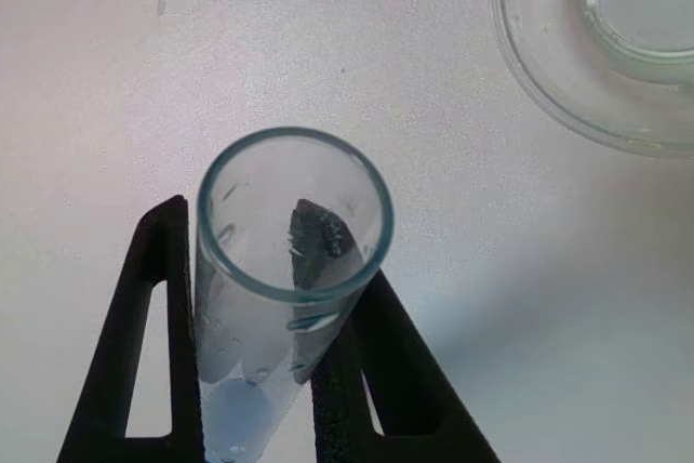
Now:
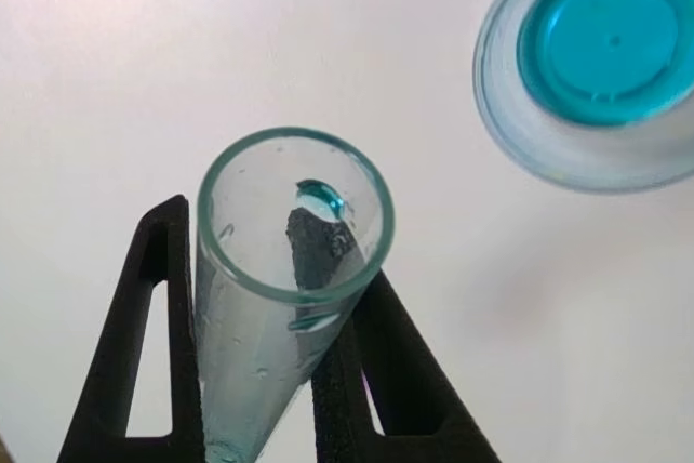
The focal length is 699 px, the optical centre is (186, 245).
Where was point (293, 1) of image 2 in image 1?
[267, 23]
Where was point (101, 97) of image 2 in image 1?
[74, 184]
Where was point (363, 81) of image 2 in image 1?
[366, 100]
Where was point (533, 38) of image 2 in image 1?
out of view
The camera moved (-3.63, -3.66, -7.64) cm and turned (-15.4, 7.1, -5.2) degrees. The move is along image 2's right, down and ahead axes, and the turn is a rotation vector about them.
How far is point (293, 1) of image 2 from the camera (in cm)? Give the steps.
Match in image 1: (267, 23)
Lens distortion: small
Corrected for the turn = (267, 23) rotated by (15.4, -7.1, 5.2) degrees = (216, -200)
Parallax in y = -200 - 1 = -201 px
Pixels from centre = -200 - 245 = -445 px
Depth = (focal length * move down - pixels from centre * move ahead) / parallax = (699 * (-3.66) - (-445) * (-7.64)) / (-201) = (-2558.34 - 3399.8) / (-201) = -5958.14 / (-201) = 29.6 cm
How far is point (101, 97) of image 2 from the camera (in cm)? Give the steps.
Match in image 1: (74, 184)
Lens distortion: small
Corrected for the turn = (74, 184) rotated by (15.4, -7.1, 5.2) degrees = (-12, -35)
Parallax in y = -35 - 97 = -132 px
Pixels from centre = -35 - 245 = -280 px
Depth = (focal length * move down - pixels from centre * move ahead) / parallax = (699 * (-3.66) - (-280) * (-7.64)) / (-132) = (-2558.34 - 2139.2) / (-132) = -4697.54 / (-132) = 35.6 cm
